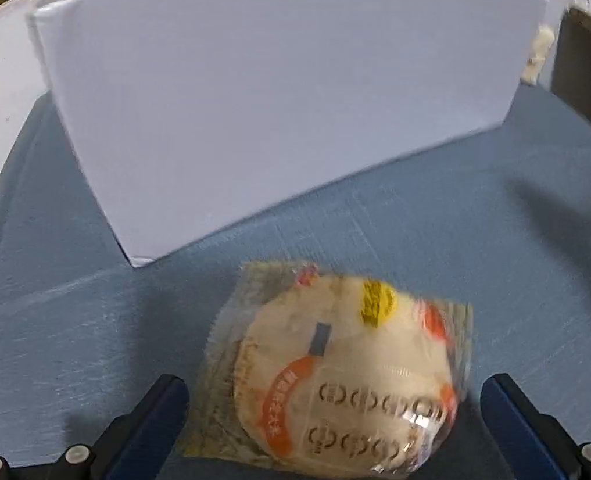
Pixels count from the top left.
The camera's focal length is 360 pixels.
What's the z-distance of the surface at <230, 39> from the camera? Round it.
About 4 in
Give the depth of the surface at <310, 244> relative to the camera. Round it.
About 6 in
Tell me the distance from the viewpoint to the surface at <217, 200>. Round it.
About 6 in
